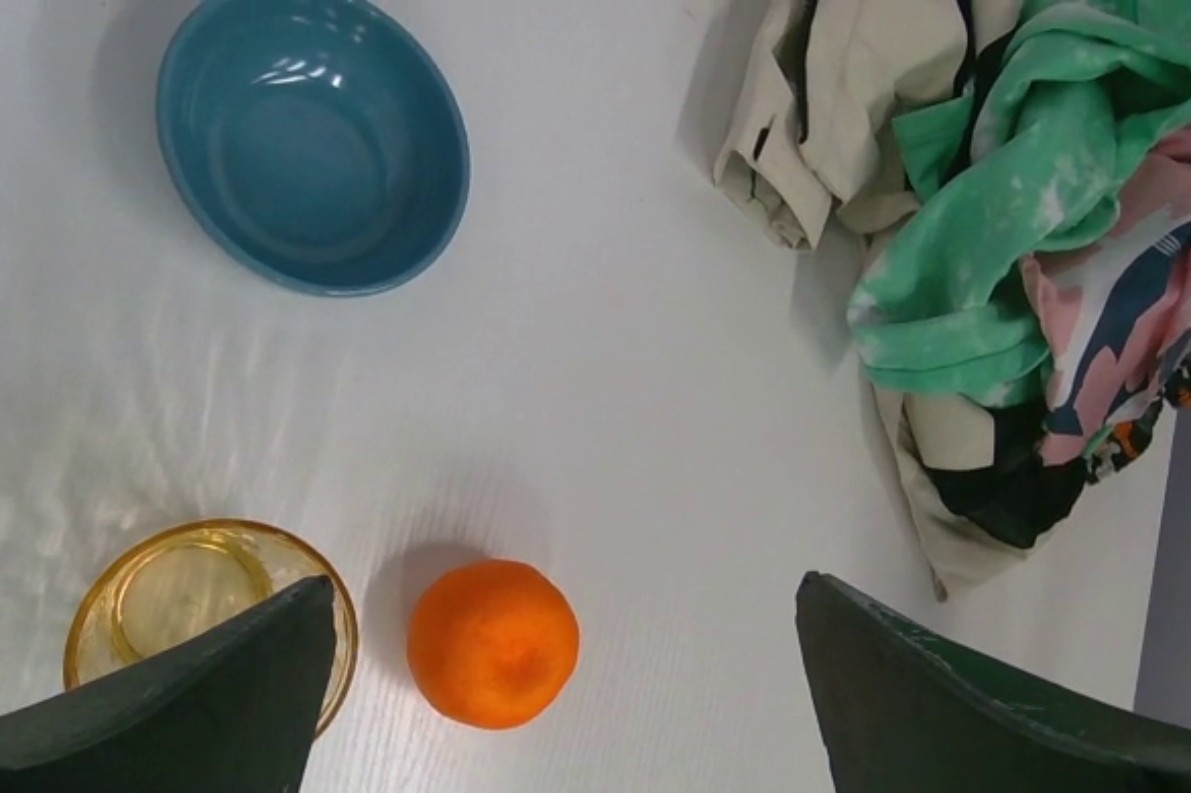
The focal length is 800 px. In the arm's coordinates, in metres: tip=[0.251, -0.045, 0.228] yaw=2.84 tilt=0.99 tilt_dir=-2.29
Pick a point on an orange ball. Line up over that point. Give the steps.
Orange ball: pixel (492, 629)
Where the gripper would land: (303, 532)
Offset right in the image ~ 0.065 m
Offset up in the image ~ -0.041 m
Image right, in the arm's axes = (cos(yaw), sin(yaw)) = (cos(2.84), sin(2.84)) = (-0.955, 0.297)
Image up, in the arm's axes = (-sin(yaw), cos(yaw)) = (-0.297, -0.955)
Move = offset right * image right + offset up * image up = 0.065 * (-0.955, 0.297) + (-0.041) * (-0.297, -0.955) = (-0.050, 0.058) m
New position = tip + move = (0.251, -0.045) + (-0.050, 0.058) = (0.201, 0.013) m
Length of the move = sqrt((-0.050)**2 + 0.058**2) = 0.077 m
Lined up to begin with (within 0.02 m)? 0.077 >= 0.02, so no
